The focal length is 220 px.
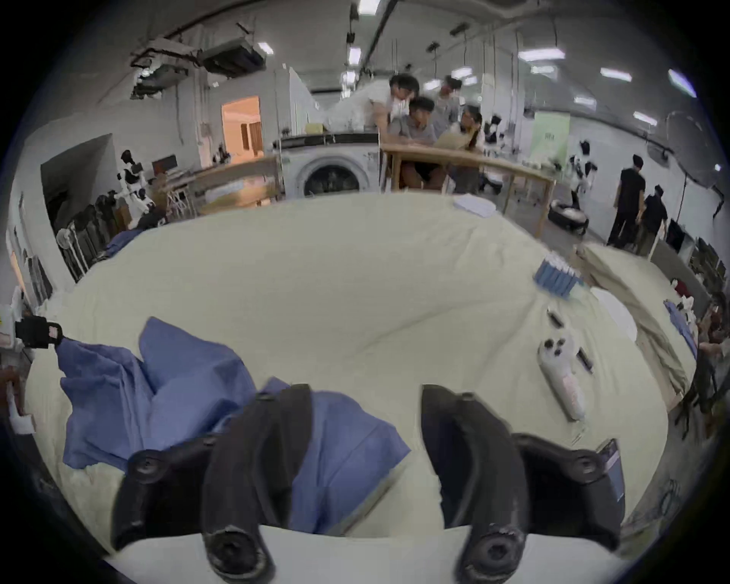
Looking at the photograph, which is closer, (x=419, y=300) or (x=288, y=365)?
(x=288, y=365)

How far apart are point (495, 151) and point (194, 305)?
171.24 inches

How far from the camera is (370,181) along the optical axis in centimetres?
121.7

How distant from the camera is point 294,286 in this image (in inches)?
13.59

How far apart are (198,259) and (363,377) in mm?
498

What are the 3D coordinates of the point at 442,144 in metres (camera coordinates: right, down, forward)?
(0.613, -1.170, 1.383)

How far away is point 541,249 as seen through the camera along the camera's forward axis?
49.0 centimetres

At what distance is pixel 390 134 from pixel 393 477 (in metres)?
2.156

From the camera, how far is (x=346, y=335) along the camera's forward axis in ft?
0.889

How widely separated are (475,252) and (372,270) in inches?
9.76

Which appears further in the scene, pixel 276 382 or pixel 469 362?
pixel 469 362

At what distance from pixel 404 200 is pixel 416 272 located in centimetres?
46.4

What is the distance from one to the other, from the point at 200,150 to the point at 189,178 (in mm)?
4851

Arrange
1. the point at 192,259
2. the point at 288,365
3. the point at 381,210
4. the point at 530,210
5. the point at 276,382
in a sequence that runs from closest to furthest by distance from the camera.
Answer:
the point at 276,382
the point at 288,365
the point at 192,259
the point at 381,210
the point at 530,210

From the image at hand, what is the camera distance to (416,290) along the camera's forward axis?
338mm

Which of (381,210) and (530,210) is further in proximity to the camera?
(530,210)

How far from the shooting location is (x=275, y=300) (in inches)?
12.63

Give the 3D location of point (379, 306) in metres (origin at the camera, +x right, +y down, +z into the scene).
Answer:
(0.021, 0.020, 0.312)

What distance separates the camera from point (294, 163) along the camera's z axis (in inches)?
42.10

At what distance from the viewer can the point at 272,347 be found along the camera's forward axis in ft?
0.833

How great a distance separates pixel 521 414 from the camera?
17.7 cm

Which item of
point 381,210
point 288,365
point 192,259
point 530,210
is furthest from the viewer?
point 530,210

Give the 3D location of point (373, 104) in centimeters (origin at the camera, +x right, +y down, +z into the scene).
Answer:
(6.7, -145.6, 126.3)
